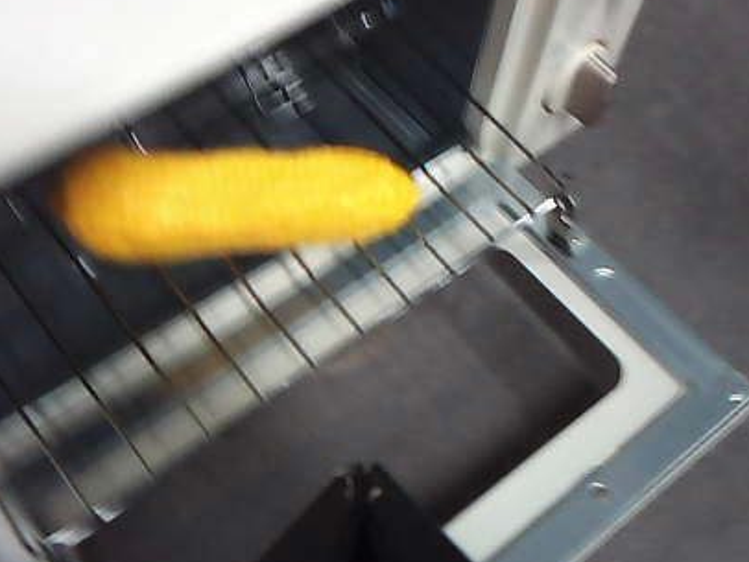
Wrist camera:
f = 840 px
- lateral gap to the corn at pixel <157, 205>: Left by 0.07 metres.
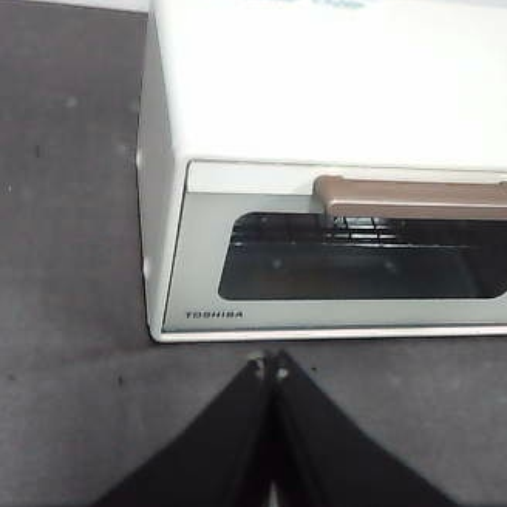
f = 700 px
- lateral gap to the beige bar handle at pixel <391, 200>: Right by 0.07 metres.
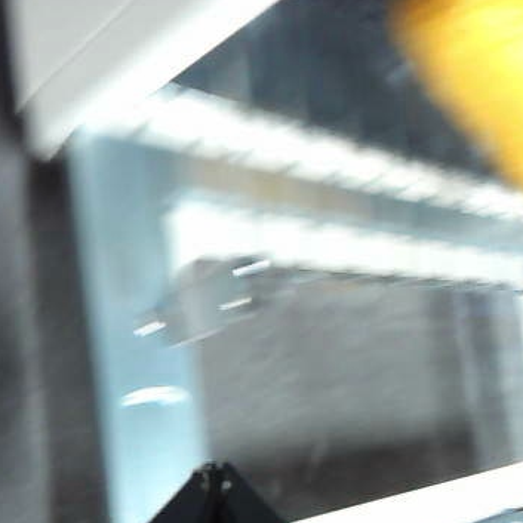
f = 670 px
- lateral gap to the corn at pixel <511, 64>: Right by 0.10 metres.
